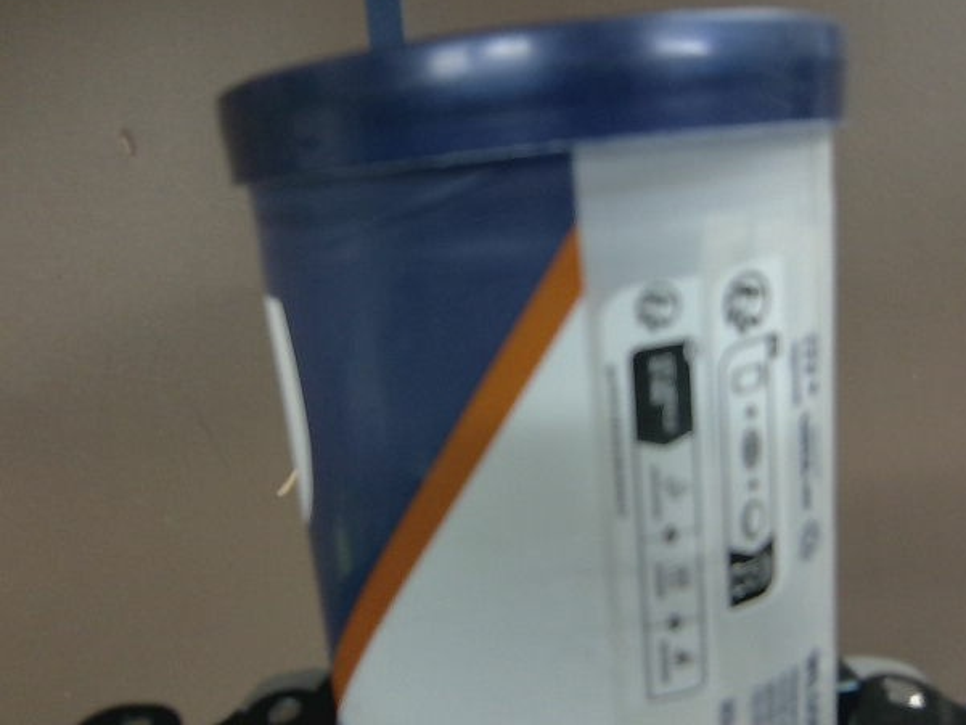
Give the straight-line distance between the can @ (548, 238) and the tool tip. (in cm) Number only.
10.6
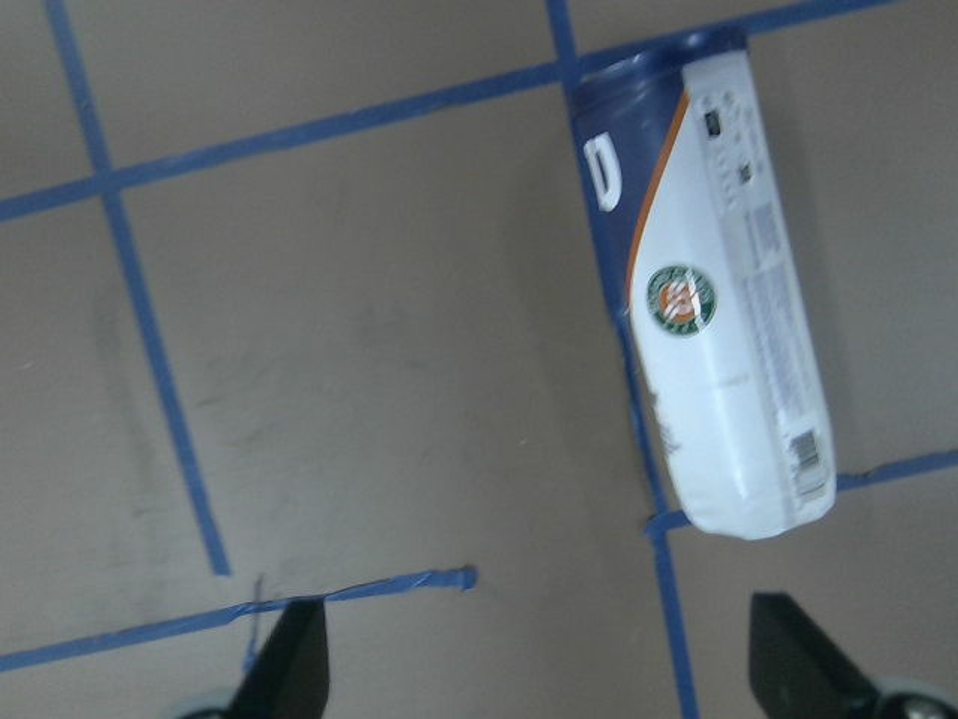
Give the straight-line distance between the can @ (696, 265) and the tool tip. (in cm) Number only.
18.2
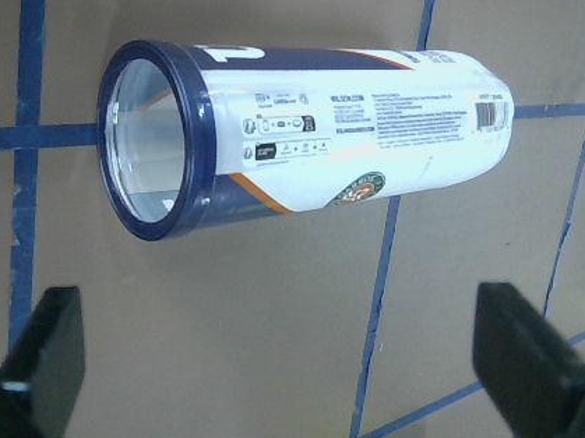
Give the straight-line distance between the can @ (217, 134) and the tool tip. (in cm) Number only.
8.4
